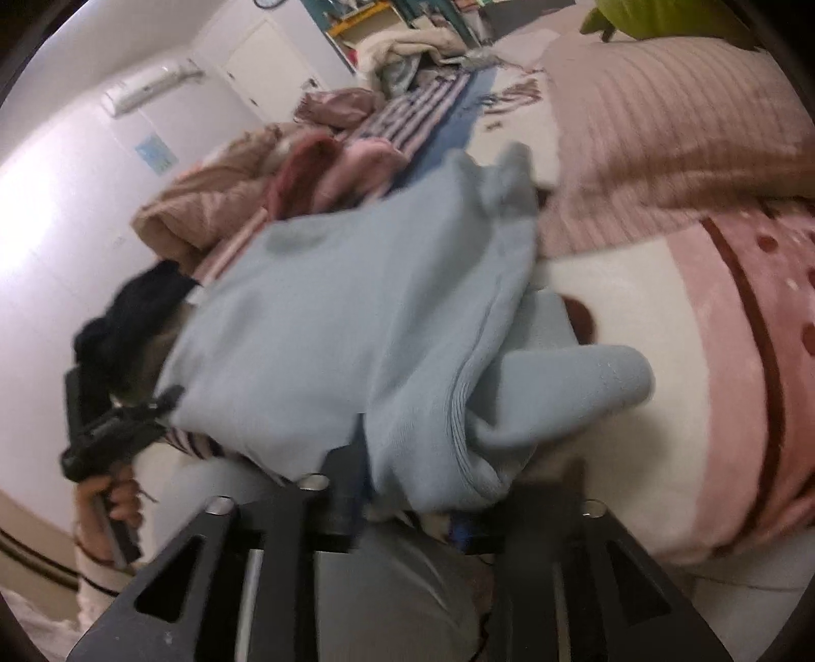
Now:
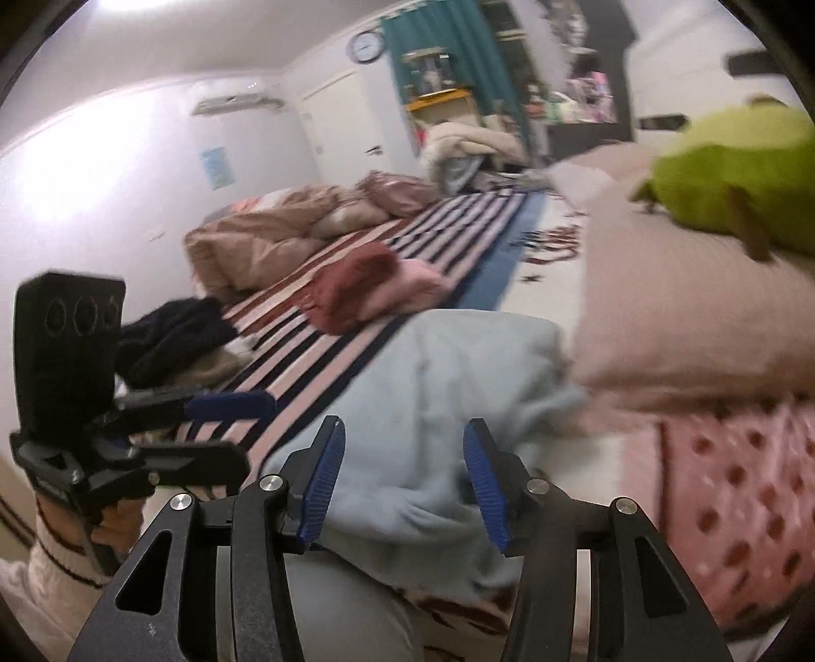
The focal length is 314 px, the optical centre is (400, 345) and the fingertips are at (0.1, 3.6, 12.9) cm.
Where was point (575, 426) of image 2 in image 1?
[594, 235]
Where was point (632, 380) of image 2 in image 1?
[648, 167]
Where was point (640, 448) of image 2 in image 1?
[696, 249]
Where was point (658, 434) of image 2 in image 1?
[709, 232]
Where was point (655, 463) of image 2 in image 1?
[724, 266]
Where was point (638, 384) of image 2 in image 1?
[657, 173]
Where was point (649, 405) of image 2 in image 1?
[680, 199]
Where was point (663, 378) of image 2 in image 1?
[688, 159]
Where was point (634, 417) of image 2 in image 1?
[669, 215]
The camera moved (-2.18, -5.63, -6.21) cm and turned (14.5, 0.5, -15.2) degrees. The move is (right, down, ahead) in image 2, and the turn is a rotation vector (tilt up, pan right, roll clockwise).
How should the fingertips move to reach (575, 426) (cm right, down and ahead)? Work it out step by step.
In image 1: (594, 235)
Lens distortion: too large to triangulate
Estimated depth ≈ 20.7 cm
Right of the camera ≈ 13.3 cm
Down from the camera ≈ 6.2 cm
Offset = (right, down, depth) − fingertips = (13.3, 6.2, 20.7) − (0.1, 3.6, 12.9) = (13.2, 2.6, 7.8) cm
Is that point where the fingertips would close? no
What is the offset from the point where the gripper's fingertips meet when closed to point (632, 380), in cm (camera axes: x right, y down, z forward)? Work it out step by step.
In image 1: (648, 167)
Lens distortion: too large to triangulate
Estimated depth ≈ 19.0 cm
Right of the camera ≈ 17.6 cm
Down from the camera ≈ 2.7 cm
Offset = (right, down, depth) − fingertips = (17.6, 2.7, 19.0) − (0.1, 3.6, 12.9) = (17.5, -0.9, 6.1) cm
Is that point where the fingertips would close? no
